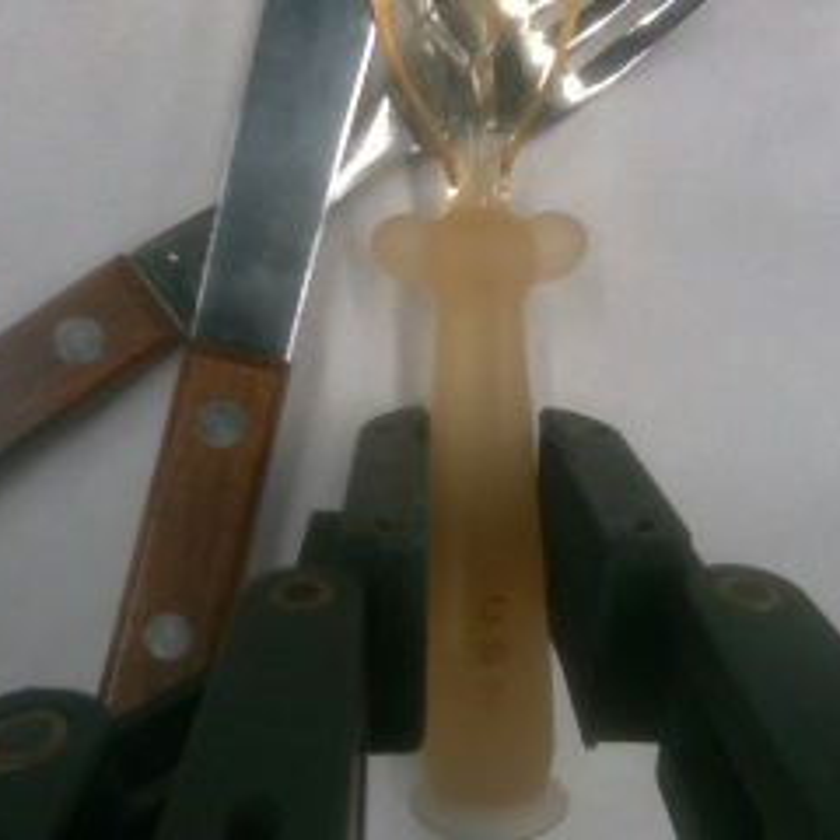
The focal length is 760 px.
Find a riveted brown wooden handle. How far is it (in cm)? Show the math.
Pixel: (229, 397)
Endpoints: (145, 522), (247, 549)
Span in pixels = sqrt((247 - 145)**2 + (549 - 522)**2) = 106 px
Physical span ~ 1.3 cm
Distance from the camera = focal length * physical span / span in pixels = 760 * 1.3 / 106 = 9.3 cm
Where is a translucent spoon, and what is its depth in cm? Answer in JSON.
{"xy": [474, 61], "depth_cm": 9.4}
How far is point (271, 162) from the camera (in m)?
0.10
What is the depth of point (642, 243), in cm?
11.3
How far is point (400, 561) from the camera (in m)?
0.07
